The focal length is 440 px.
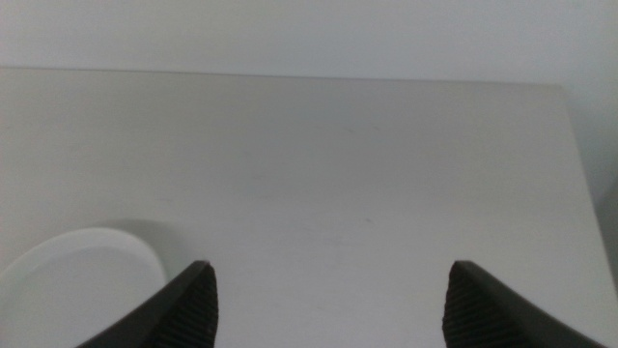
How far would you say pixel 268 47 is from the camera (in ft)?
1.94

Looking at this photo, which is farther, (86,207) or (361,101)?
(361,101)

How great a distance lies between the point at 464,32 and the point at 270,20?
0.783ft

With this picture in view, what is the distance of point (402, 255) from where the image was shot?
44.6 centimetres

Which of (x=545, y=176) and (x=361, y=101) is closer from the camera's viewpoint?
(x=545, y=176)

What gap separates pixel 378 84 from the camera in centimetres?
59.4

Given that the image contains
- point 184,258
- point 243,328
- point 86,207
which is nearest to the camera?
point 243,328

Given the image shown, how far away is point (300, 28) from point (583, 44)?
1.106 ft

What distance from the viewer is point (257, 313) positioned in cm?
42.2

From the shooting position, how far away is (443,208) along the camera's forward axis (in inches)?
18.71

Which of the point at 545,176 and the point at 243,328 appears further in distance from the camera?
the point at 545,176

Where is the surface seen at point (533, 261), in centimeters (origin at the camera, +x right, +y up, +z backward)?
(22.0, -8.7, -43.1)

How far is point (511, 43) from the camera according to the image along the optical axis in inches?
20.85

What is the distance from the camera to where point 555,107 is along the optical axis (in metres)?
0.55

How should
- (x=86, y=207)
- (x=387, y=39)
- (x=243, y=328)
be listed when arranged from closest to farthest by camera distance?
(x=243, y=328) → (x=86, y=207) → (x=387, y=39)

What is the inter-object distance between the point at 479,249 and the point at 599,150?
0.35 m

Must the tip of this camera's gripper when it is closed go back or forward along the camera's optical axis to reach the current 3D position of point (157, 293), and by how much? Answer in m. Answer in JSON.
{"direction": "back", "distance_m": 0.025}

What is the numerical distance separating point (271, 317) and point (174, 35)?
1.331ft

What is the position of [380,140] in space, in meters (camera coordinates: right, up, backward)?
(0.088, 0.040, -0.537)

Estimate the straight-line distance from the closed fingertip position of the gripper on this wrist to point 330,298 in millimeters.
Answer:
320

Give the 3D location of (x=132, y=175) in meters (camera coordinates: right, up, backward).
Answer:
(-0.212, -0.003, -0.526)

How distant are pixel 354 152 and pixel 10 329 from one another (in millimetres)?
405

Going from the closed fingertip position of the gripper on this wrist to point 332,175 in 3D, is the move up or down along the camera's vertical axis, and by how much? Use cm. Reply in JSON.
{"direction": "up", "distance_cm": 2.9}

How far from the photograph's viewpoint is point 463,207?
47.3 cm

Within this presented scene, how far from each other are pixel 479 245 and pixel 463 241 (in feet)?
0.05

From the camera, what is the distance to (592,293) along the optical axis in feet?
1.34

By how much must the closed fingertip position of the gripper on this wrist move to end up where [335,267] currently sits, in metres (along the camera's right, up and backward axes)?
(0.020, -0.064, -0.325)
